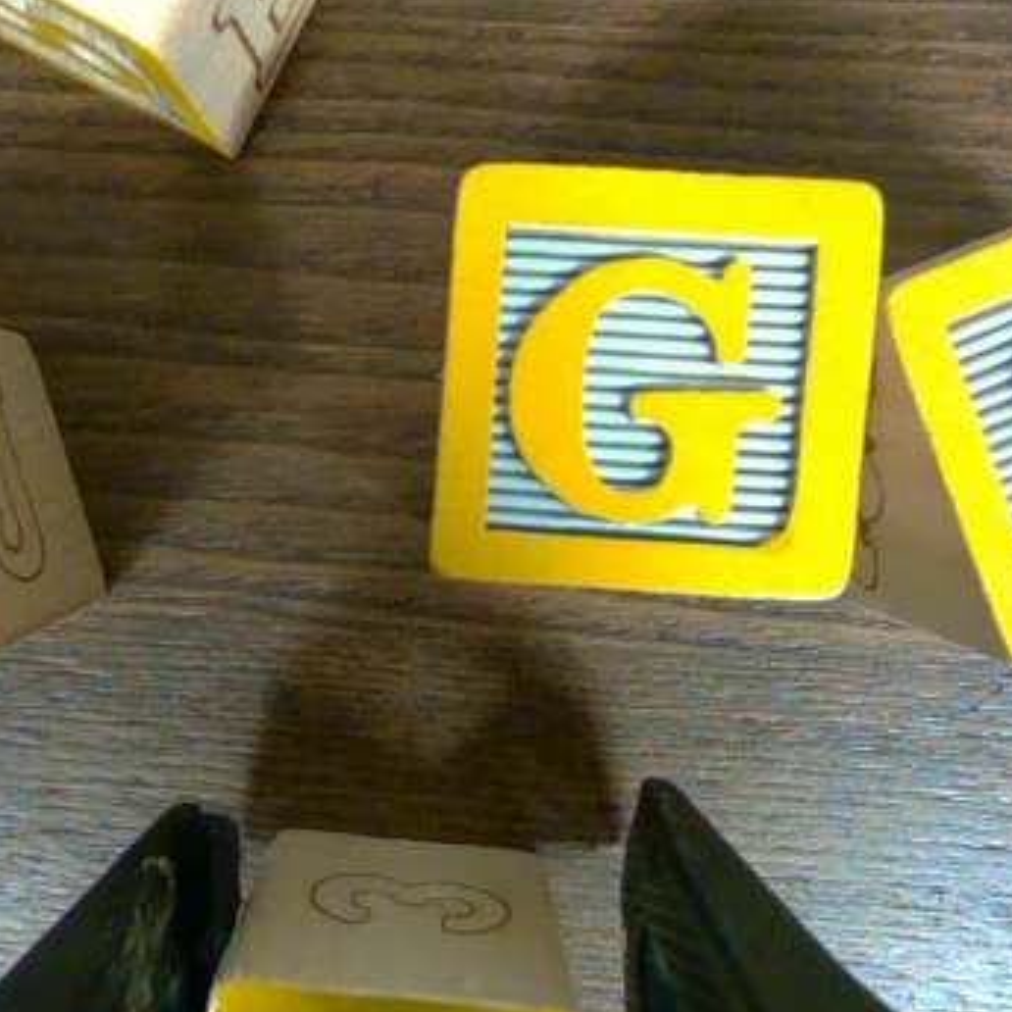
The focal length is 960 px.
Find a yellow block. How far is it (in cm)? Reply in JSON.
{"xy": [398, 951], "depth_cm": 8.0}
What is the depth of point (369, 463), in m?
0.101
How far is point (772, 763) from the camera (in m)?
0.102
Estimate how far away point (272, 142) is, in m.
0.099
